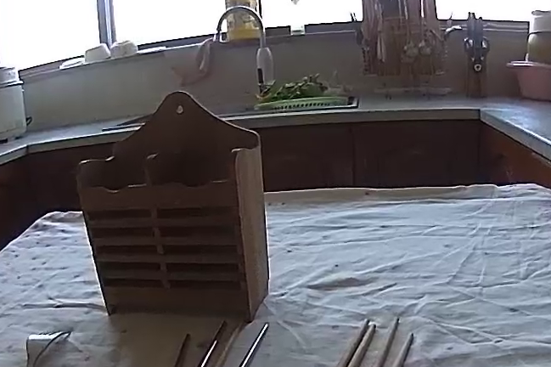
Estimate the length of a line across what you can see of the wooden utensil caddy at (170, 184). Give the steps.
True size: about 18.8 cm
Edge pixels: (164, 99), (179, 312)
Size in the image = sqrt((179 - 164)^2 + (312 - 99)^2) = 214 px
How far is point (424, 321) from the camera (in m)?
0.398
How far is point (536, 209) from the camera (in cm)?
61.8
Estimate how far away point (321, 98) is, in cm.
153.6
